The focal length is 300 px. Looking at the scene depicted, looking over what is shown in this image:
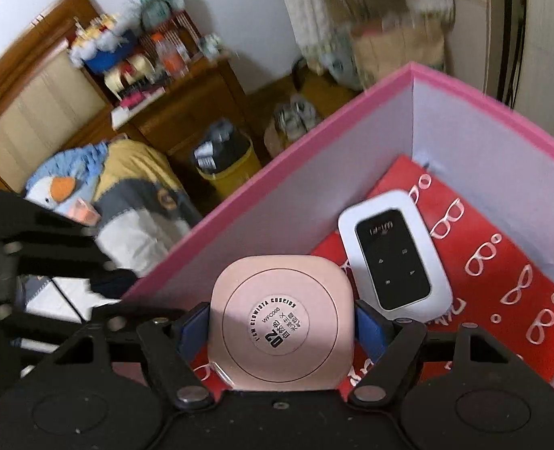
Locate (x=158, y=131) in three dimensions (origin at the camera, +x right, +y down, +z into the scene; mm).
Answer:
(-420, -337, 970)

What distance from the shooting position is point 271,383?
109 millimetres

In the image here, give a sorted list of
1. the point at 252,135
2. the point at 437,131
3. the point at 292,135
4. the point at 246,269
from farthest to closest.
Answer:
1. the point at 292,135
2. the point at 252,135
3. the point at 437,131
4. the point at 246,269

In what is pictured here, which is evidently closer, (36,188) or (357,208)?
(357,208)

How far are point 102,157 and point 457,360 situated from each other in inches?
44.51

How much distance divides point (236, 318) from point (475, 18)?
1162mm

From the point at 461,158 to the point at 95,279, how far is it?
0.852ft

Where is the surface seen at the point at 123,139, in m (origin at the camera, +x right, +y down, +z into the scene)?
(-0.565, -0.321, 0.976)

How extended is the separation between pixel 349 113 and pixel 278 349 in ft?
0.439

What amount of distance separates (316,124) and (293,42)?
0.490 metres

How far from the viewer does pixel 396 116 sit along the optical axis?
19.2 centimetres

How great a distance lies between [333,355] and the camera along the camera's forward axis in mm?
112

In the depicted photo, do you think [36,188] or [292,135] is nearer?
[36,188]

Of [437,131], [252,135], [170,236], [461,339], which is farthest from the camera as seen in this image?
[252,135]

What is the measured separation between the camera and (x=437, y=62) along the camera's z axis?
2.653 ft

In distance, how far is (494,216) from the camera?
191 mm

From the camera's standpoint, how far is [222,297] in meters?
0.130

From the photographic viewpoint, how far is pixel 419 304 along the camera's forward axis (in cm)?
17.4

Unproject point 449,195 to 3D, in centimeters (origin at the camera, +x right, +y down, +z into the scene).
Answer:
(13.1, -2.4, 20.2)

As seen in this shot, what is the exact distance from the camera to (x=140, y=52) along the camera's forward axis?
2.985 ft

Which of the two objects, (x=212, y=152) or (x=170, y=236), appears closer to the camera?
(x=170, y=236)

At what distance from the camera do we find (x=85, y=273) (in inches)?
5.39

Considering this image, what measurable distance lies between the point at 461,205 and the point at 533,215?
0.059 metres
